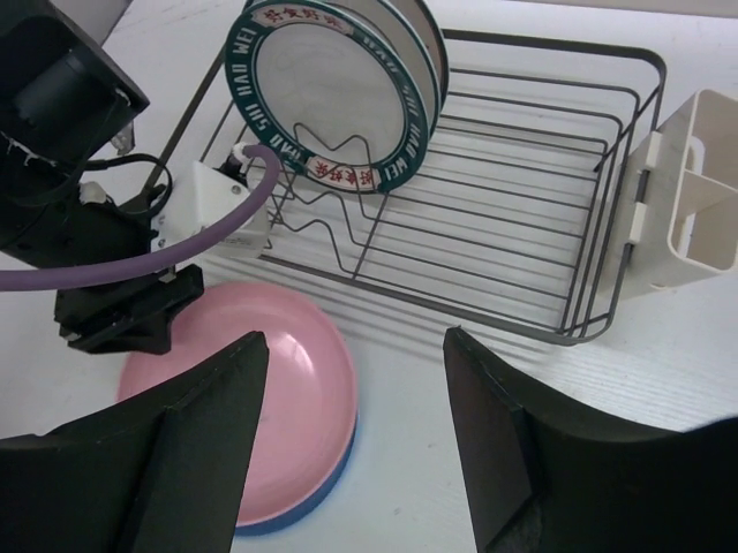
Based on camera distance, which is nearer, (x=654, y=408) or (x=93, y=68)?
(x=93, y=68)

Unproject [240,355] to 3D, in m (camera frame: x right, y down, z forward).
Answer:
(-0.033, 0.021, 0.119)

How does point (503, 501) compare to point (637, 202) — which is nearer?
point (503, 501)

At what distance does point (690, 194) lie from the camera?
29.5cm

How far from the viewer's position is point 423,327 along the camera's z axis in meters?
0.43

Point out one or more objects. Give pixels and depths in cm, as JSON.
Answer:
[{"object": "teal-rimmed plate", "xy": [336, 97], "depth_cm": 40.7}, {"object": "dish rack", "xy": [542, 207], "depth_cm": 44.4}]

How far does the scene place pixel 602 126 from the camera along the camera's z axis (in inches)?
18.26

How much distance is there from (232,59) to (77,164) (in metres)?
0.21

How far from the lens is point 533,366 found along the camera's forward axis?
1.286 feet

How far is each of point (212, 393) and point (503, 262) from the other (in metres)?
0.37

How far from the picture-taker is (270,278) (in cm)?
48.2

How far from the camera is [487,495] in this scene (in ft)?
0.32

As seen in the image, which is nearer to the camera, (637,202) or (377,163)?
(637,202)

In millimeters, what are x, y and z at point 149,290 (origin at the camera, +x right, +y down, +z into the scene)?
(-146, 11, 305)

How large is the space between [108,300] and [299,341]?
0.18 m

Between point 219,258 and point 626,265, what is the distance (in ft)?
1.29

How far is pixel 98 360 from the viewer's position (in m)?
0.49

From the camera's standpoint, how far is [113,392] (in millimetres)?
472
